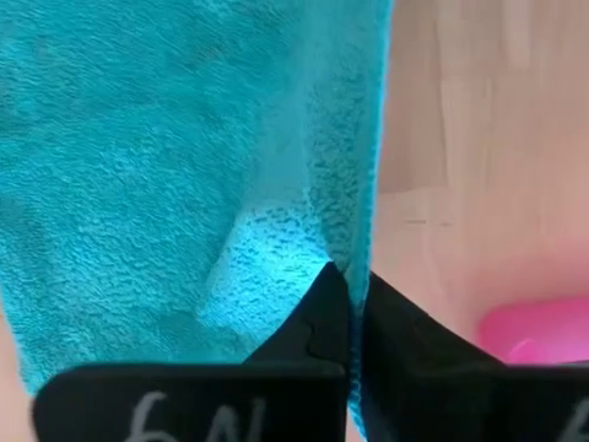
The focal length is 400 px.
Need depth of point column 498, row 122 from the camera. No need to be exact. Reply in plain English. Answer: It's roughly 21 centimeters from the lens.
what is distance of point column 588, row 60 to the camera
No need to be exact. Reply in plain English. Answer: 20 centimeters, roughly.
Checking: how far is point column 470, row 332 from my camera right now? No need to be exact. Reply in plain English. Answer: Depth: 23 centimeters.
